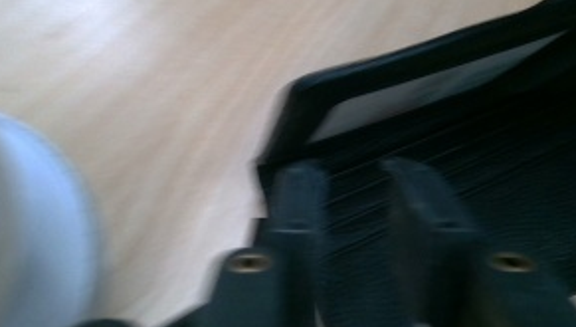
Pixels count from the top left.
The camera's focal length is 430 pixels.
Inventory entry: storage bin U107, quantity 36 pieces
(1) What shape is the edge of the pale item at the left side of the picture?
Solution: Its visible edge is curved, like part of a circle.
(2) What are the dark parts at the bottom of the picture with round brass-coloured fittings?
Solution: They look like the fingers of the gripper.
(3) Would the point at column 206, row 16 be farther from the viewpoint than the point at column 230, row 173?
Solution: yes
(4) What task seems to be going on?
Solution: Reaching for a black item
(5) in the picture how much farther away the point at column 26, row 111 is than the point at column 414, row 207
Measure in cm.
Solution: ~12.3 centimeters
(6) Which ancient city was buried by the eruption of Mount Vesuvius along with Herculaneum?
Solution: Pompeii
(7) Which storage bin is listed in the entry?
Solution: U107
